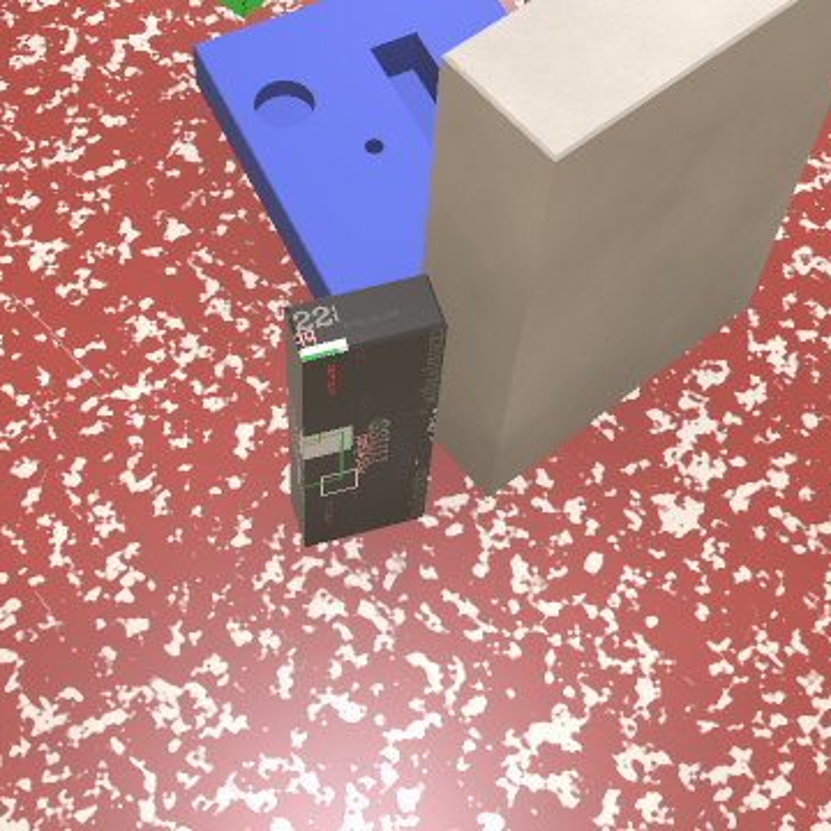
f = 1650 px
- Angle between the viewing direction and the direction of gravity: 30°
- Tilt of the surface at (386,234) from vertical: 90°
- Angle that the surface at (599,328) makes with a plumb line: 0°
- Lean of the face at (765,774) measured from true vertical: 90°
